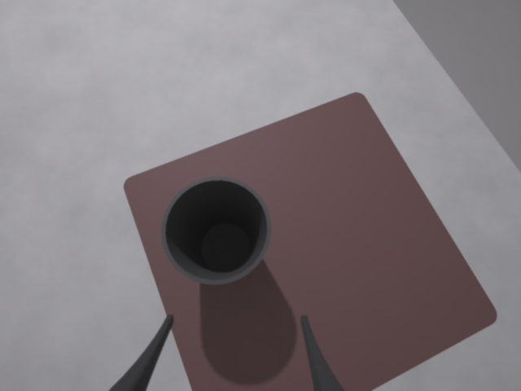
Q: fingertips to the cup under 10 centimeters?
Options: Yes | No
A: No
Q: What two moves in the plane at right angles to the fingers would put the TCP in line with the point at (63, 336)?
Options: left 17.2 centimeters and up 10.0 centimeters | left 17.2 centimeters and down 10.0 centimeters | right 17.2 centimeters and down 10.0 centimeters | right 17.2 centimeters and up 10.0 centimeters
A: left 17.2 centimeters and down 10.0 centimeters
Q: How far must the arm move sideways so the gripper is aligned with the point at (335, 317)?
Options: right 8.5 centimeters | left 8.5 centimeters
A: right 8.5 centimeters
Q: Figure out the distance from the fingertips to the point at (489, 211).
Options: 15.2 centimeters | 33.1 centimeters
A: 33.1 centimeters
